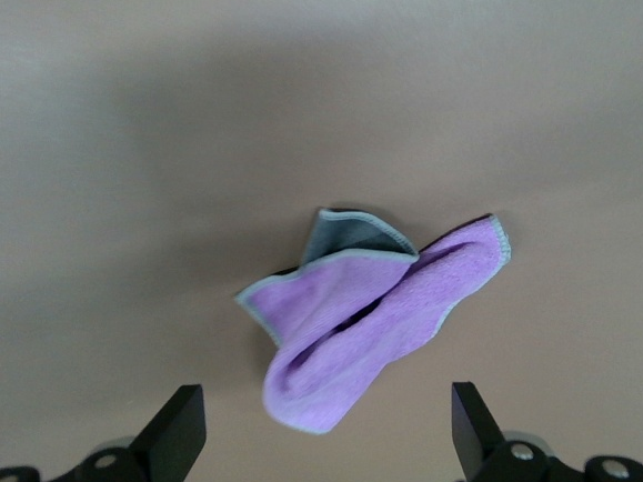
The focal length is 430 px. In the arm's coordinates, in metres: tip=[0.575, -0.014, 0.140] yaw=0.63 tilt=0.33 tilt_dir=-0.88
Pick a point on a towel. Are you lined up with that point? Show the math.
Towel: pixel (363, 300)
Where the gripper would land: (334, 228)
Offset right in the image ≈ 0.018 m
Offset up in the image ≈ -0.035 m
Image right, in the arm's axes = (cos(yaw), sin(yaw)) = (cos(0.63), sin(0.63)) = (0.808, 0.589)
Image up, in the arm's axes = (-sin(yaw), cos(yaw)) = (-0.589, 0.808)
Move = offset right * image right + offset up * image up = 0.018 * (0.808, 0.589) + (-0.035) * (-0.589, 0.808) = (0.035, -0.018) m
Target = tip + move = (0.575, -0.014) + (0.035, -0.018) = (0.610, -0.032) m
Distance to move = sqrt(0.035^2 + (-0.018)^2) = 0.039 m
Lined up (within 0.02 m)? 0.039 >= 0.02, so no
